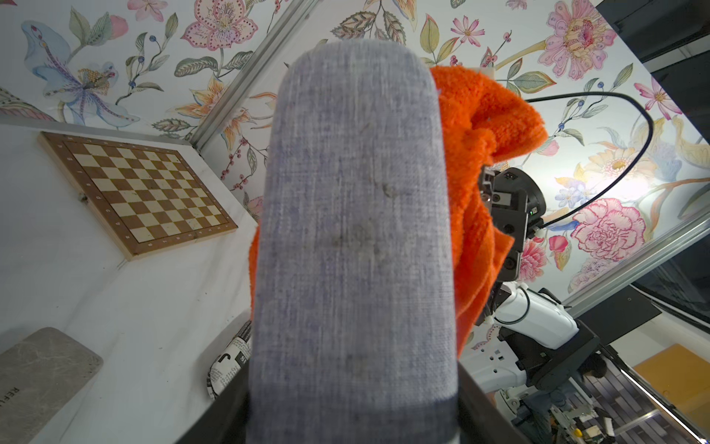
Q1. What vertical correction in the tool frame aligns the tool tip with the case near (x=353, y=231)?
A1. Up 5.3 cm

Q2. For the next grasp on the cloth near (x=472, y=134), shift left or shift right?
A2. Right

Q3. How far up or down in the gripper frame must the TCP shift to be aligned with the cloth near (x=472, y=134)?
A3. Up 7.1 cm

